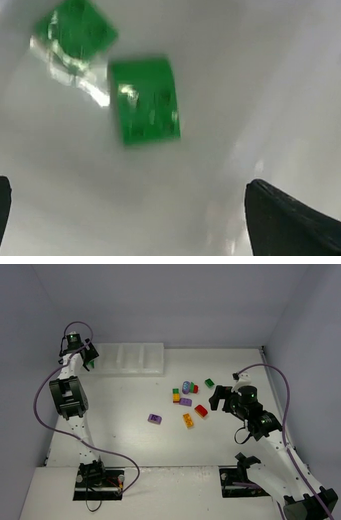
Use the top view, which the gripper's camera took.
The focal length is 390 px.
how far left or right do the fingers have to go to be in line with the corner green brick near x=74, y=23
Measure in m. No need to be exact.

Left 0.03 metres

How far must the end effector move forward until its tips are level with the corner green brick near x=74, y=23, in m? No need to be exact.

0.09 metres

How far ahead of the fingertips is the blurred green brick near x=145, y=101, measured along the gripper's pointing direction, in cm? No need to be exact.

7 centimetres

